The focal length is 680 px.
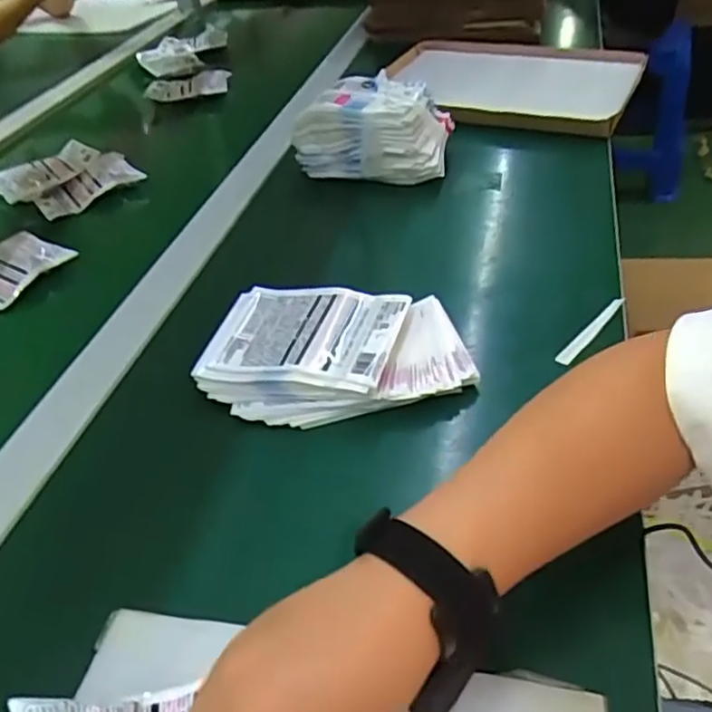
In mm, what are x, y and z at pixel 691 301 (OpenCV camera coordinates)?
(658, -107, 1328)

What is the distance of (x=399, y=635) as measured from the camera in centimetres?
28.7

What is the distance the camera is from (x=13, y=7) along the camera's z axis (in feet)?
3.808

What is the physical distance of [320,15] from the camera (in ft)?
5.141

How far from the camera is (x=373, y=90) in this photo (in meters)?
0.775

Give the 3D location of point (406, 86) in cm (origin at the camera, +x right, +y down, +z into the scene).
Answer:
(5.8, -31.0, 77.9)

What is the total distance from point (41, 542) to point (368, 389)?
0.335m

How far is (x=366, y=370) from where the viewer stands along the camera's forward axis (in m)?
0.486

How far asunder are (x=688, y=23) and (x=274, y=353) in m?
2.098

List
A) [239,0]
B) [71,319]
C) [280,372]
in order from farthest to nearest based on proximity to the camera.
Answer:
[239,0], [71,319], [280,372]

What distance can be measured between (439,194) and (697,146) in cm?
197.2

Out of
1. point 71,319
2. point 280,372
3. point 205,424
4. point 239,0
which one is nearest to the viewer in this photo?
point 280,372

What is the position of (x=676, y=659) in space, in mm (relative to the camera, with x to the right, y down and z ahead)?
(438, 416, 927)

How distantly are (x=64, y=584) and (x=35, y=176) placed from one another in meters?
0.527

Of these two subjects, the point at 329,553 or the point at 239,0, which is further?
the point at 239,0

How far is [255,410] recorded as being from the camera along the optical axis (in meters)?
0.507

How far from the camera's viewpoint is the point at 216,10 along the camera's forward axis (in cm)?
163.4

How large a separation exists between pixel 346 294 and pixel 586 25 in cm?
189.4

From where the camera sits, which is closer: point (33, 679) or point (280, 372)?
point (280, 372)

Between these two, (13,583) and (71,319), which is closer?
(13,583)

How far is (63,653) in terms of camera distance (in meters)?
0.604

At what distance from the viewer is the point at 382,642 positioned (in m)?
0.285

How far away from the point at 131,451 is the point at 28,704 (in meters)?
0.282
